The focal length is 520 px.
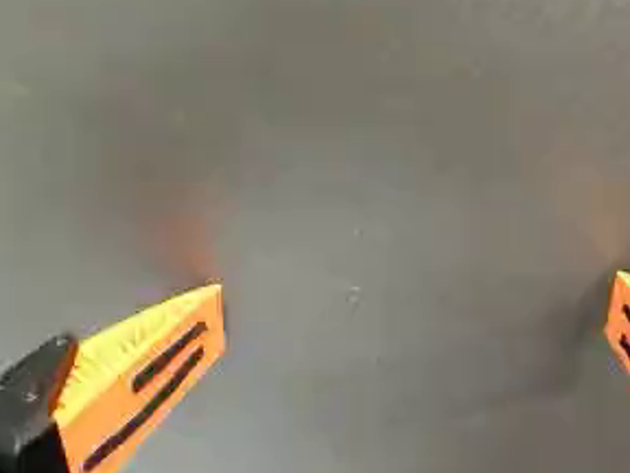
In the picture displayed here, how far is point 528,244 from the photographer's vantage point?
0.167 metres

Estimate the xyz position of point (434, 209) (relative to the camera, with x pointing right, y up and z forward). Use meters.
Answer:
(0.040, 0.009, 0.170)

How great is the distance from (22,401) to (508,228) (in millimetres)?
135

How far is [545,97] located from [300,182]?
0.080 meters

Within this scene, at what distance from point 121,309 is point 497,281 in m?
0.126

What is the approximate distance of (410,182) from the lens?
0.549ft

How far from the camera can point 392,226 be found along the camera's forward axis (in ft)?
0.575

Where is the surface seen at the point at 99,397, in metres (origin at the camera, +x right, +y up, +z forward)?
(-0.049, -0.036, 0.138)

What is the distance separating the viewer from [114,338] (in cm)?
15.5

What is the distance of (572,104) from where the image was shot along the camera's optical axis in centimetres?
14.4

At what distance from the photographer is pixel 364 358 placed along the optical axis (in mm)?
186

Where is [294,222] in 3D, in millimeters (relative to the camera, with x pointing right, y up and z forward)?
(-6, 5, 175)

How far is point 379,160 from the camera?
164 millimetres

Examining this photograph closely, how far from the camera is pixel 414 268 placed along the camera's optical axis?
0.590 feet

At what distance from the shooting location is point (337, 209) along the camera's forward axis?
173 mm

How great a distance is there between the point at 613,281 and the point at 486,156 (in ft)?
0.217
